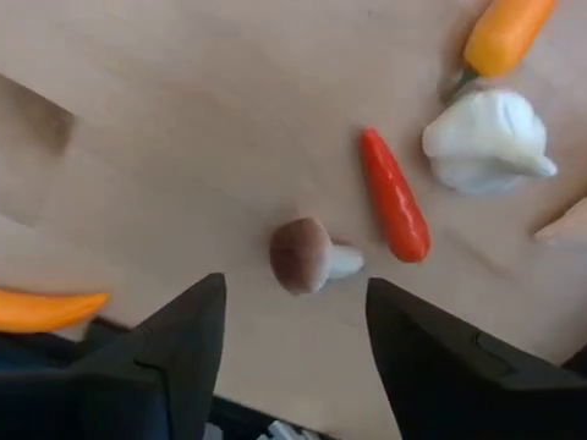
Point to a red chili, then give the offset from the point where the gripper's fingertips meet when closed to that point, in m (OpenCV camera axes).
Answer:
(393,194), offset (0.032, -0.028, 0.032)

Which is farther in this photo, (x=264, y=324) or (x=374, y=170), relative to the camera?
(x=264, y=324)

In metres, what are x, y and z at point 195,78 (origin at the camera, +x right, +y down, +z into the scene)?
(-0.031, -0.045, 0.125)

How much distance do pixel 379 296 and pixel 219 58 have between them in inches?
3.38

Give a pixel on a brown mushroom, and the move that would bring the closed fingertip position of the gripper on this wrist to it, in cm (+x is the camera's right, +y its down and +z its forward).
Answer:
(300, 256), offset (0.0, -0.7, 2.5)

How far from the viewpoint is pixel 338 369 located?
19.1 centimetres

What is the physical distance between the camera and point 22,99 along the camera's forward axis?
0.119 metres

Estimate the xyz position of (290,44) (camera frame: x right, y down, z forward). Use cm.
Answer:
(-0.1, -5.5, 12.5)

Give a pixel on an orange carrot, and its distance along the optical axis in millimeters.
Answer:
[505,29], 121 millimeters

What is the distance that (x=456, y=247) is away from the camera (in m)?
0.168

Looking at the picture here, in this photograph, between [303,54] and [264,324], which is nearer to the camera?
[303,54]

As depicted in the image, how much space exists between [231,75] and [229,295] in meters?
0.086

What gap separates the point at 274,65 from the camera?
0.127m

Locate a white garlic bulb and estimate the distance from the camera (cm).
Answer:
[487, 139], 12.8 cm

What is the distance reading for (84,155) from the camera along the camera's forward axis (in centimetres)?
13.0

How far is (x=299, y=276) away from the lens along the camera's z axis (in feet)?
0.444

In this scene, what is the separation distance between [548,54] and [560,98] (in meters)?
0.017

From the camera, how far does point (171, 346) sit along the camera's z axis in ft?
0.210

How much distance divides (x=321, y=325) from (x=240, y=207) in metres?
0.068

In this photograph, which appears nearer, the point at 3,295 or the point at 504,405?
the point at 504,405

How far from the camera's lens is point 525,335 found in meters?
0.197
